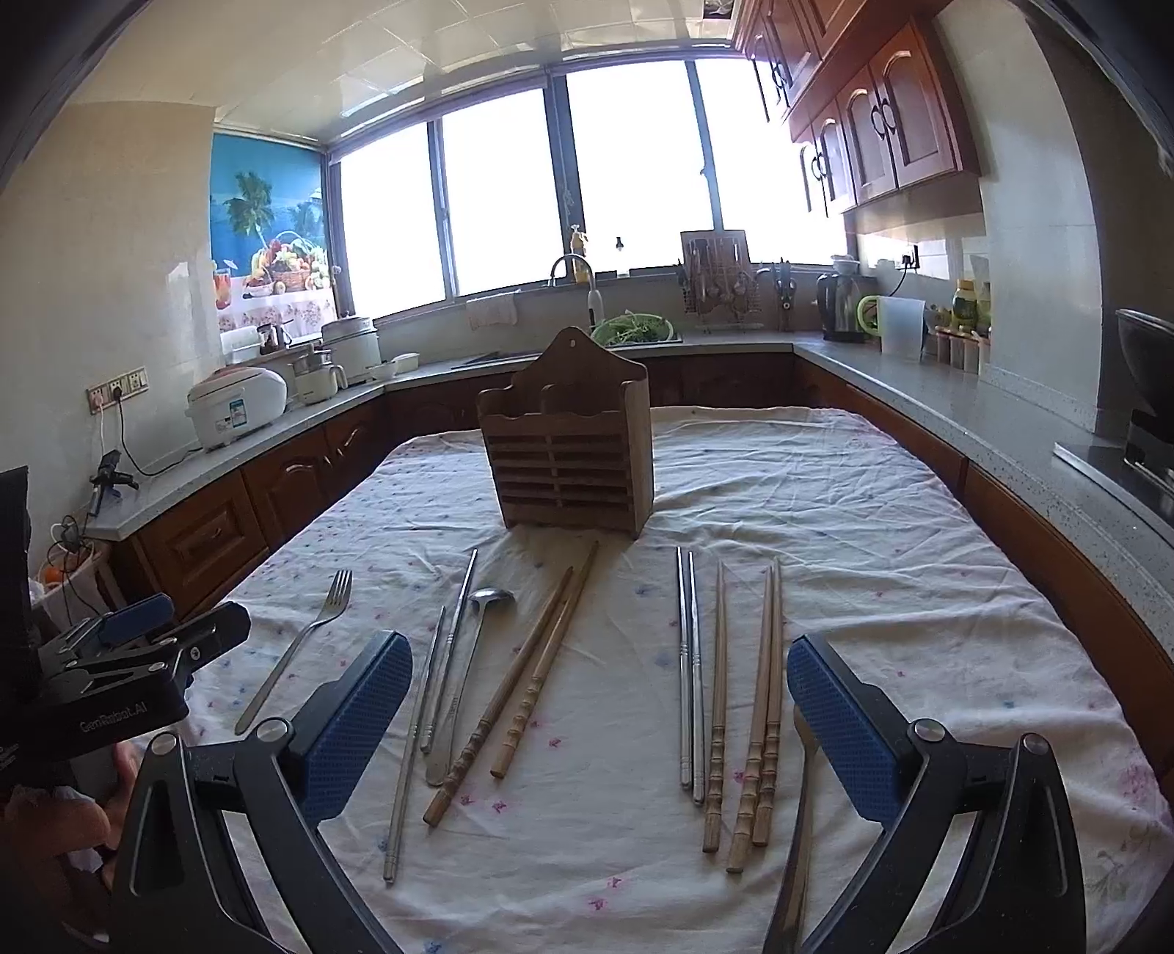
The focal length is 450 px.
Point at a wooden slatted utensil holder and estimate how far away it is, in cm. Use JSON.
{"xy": [569, 432], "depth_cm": 38.5}
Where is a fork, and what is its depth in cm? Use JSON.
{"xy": [340, 591], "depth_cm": 36.2}
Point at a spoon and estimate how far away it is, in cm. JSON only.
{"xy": [438, 763], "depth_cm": 20.6}
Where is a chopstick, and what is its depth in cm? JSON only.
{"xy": [442, 800], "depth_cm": 18.0}
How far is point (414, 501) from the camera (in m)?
0.553
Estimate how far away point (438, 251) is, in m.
1.961
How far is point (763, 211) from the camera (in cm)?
165.1
